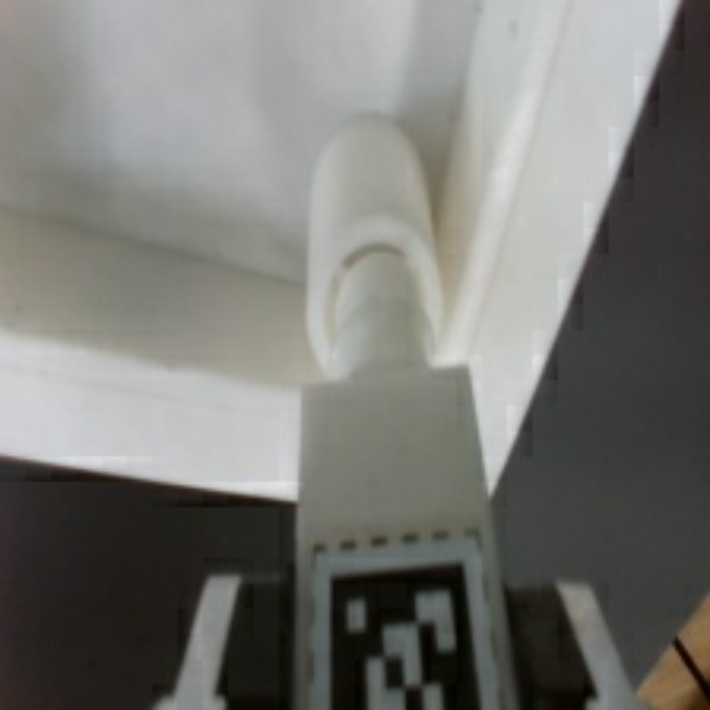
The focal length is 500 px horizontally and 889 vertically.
Q1. Looking at this photo, what's the depth of point x=77, y=207? A rough figure will do. Answer in a sentence.
A1. Point x=77, y=207 has a depth from the camera of 14 cm.

Q2. In terms of distance to the camera, which is greater: point x=486, y=166 or point x=141, y=467? Answer in a sentence.
A2. Between point x=486, y=166 and point x=141, y=467, the one lying at greater depth is point x=141, y=467.

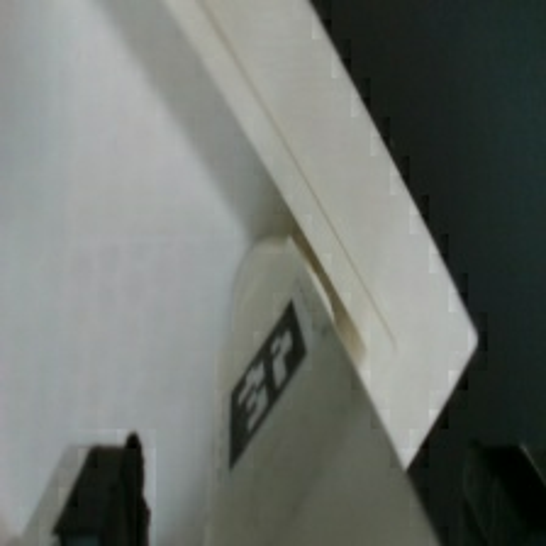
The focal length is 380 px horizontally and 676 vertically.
Q3. Looking at this photo, what's the depth of point x=108, y=108? A rough figure will do. Answer in a sentence.
A3. Point x=108, y=108 has a depth from the camera of 13 cm.

Q4. In terms of distance to the camera, which is greater: point x=366, y=162 or point x=488, y=347? Answer in a sentence.
A4. Between point x=366, y=162 and point x=488, y=347, the one lying at greater depth is point x=488, y=347.

